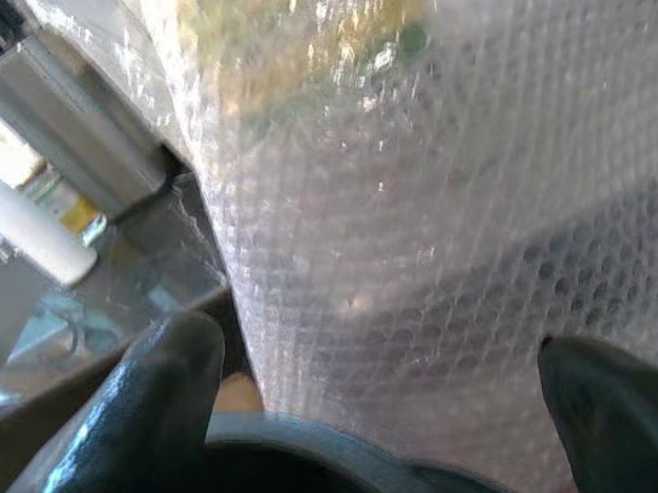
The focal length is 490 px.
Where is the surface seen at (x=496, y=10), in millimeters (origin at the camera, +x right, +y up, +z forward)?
(45, 64, 131)

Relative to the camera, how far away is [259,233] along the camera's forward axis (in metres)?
0.157

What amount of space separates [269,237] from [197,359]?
7.6 cm

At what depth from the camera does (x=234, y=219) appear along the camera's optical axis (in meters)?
0.158

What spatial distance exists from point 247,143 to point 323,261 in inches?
1.68

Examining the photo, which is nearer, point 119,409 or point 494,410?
point 119,409

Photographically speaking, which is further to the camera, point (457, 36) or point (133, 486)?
point (457, 36)

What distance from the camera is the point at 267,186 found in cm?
14.8

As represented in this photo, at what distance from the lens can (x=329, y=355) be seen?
173 millimetres

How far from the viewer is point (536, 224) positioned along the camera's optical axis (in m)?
0.149

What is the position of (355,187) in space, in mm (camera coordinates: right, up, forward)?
(8, 17, 143)

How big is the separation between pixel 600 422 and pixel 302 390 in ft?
0.415

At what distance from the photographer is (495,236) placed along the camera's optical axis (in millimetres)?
148

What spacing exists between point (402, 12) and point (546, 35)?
4.6cm

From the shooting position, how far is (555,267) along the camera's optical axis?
6.08 inches

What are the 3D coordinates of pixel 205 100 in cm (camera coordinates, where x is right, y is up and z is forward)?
(-3.5, 4.1, 13.9)

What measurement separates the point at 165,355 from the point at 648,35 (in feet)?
0.588

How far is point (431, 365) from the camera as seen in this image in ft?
0.542

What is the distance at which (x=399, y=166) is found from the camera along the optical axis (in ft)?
0.460

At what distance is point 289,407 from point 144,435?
0.139 m

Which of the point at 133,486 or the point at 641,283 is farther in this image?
the point at 641,283
